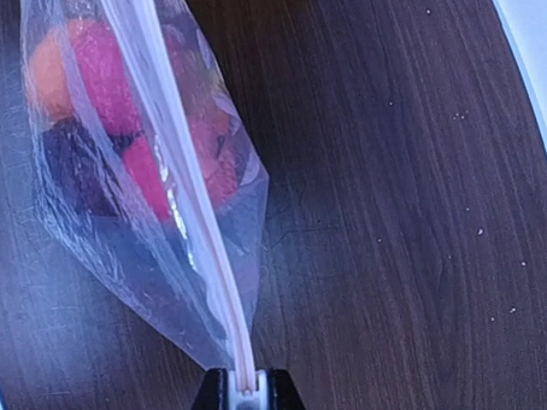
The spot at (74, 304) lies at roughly 0.336 metres from the camera.
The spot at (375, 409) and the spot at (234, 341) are 0.368 metres apart.
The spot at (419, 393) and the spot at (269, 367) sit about 0.176 metres from each other.
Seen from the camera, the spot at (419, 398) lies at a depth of 0.401 metres.
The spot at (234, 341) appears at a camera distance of 0.092 metres.
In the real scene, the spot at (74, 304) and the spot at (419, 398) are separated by 0.369 metres, point to point.
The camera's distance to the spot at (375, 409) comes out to 0.388 metres.
